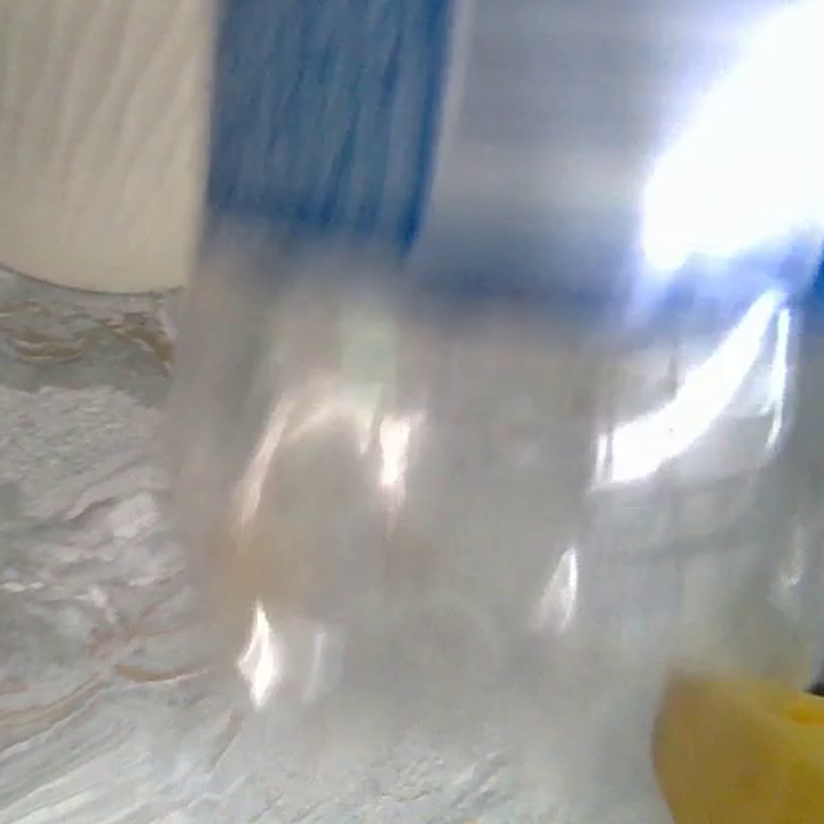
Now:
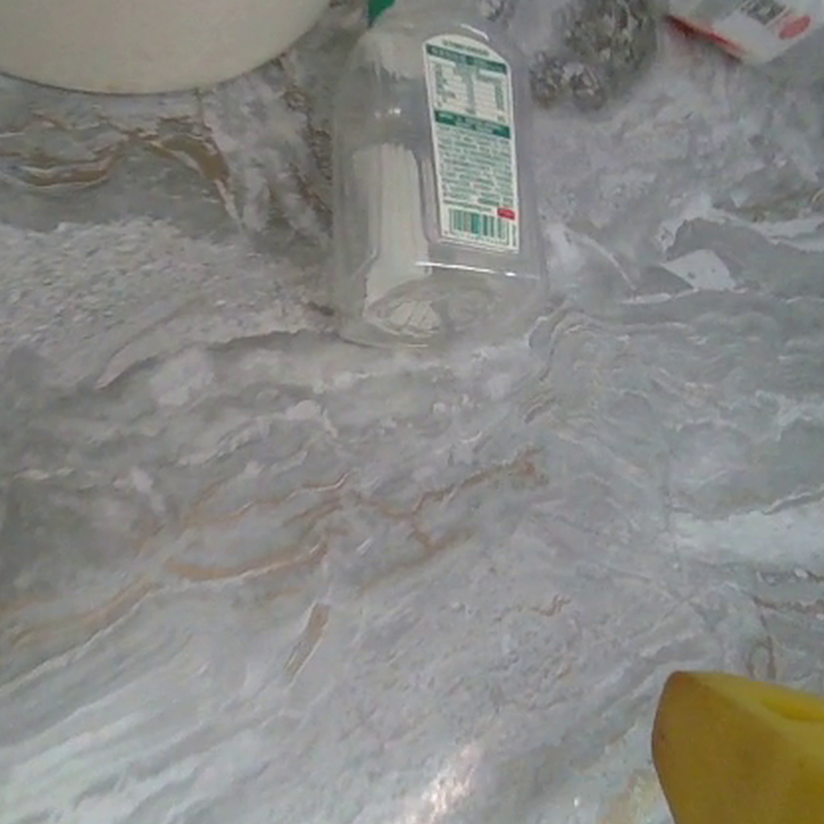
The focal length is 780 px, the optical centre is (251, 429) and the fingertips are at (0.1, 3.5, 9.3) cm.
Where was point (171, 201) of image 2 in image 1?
[130, 376]
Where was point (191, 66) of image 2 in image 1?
[150, 273]
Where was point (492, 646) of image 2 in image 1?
[373, 746]
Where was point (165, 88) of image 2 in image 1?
[129, 289]
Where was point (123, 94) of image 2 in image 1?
[98, 291]
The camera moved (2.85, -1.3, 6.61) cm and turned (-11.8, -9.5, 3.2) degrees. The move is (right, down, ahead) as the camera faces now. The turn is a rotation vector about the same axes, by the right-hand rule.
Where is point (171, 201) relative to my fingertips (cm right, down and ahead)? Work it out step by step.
In image 1: (130, 376)
Lens distortion: small
Without the rotation = (130, 376) rotated by (11.8, 9.5, -3.2) degrees = (251, 215)
Shift in x = 251 − 171 = 80 px
Pixels from centre = 251 − 251 = 0 px
Depth = (focal length × move right − pixels from centre × move ahead) / shift = (780 × 2.85 − 0 × 6.61) / 80 = (2223 − 0) / 80 = 2223 / 80 = 27.8 cm
Right of the camera = (x − centre x) × depth / focal length = (171 − 251) × 27.8 / 780 = -2.9 cm
Down from the camera = (y − centre y) × depth / focal length = (201 − 429) × 27.8 / 780 = -8.1 cm
Offset = (right, down, depth) − fingertips = (-2.9, -8.1, 27.8) − (0.1, 3.5, 9.3) = (-3.0, -11.6, 18.5) cm
If I closed now, would that point be between the fingertips? no
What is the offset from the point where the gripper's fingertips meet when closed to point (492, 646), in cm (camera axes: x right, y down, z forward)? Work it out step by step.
In image 1: (373, 746)
Lens distortion: small
Without the rotation = (373, 746) rotated by (11.8, 9.5, -3.2) degrees = (512, 569)
Shift in y = 569 − 646 = -77 px
Pixels from centre = 569 − 429 = 140 px
Depth = (focal length × move down − pixels from centre × move ahead) / shift = (780 × (-1.3) − 140 × 6.61) / (-77) = (-1014 − 925.4) / (-77) = -1939.4 / (-77) = 25.2 cm
Right of the camera = (x − centre x) × depth / focal length = (492 − 251) × 25.2 / 780 = 7.8 cm
Down from the camera = (y − centre y) × depth / focal length = (646 − 429) × 25.2 / 780 = 7.0 cm
Offset = (right, down, depth) − fingertips = (7.8, 7.0, 25.2) − (0.1, 3.5, 9.3) = (7.7, 3.5, 15.9) cm
If I closed now, would that point be between the fingertips? no
